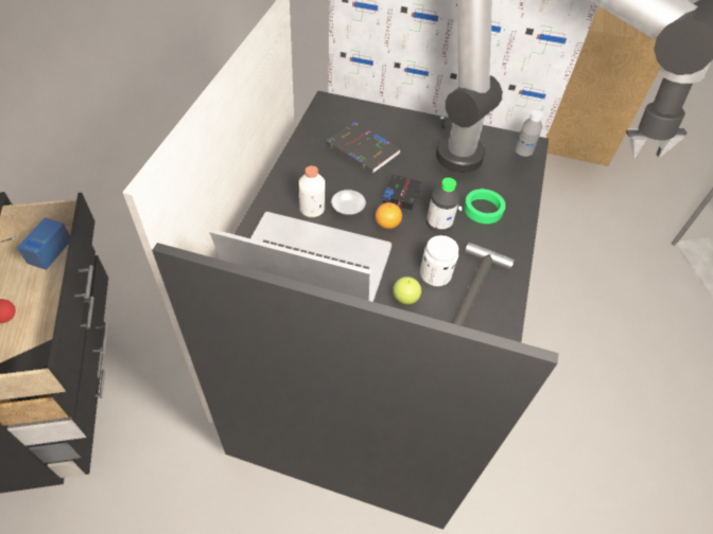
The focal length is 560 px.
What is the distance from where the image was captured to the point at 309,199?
136.1 cm

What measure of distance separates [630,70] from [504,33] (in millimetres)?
1127

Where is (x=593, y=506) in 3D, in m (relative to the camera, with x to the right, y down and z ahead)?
(0.736, 0.748, 1.797)

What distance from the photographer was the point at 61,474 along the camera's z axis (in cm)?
170.9

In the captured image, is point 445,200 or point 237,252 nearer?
point 237,252

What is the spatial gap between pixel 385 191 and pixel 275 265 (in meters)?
0.435

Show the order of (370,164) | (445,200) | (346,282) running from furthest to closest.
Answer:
(370,164), (445,200), (346,282)

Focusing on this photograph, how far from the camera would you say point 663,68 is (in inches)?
41.19

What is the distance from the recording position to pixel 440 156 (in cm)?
153.3

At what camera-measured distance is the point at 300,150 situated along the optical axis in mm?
1561

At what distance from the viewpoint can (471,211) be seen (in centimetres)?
141.6

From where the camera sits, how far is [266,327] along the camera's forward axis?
1101 millimetres

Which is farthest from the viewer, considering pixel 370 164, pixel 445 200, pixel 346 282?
pixel 370 164

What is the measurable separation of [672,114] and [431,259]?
53.5 cm

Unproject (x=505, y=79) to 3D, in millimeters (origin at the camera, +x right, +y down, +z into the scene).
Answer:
(441, -556, 1699)

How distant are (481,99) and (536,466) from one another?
119.7 cm

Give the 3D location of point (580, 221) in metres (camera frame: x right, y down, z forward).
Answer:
(0.996, -0.201, 2.566)

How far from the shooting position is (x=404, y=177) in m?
1.476

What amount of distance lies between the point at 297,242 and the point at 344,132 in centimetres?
42.4

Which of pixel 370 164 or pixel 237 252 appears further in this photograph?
pixel 370 164

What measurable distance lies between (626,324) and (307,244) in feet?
4.892

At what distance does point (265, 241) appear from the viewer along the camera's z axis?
133.3 centimetres

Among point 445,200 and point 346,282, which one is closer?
point 346,282
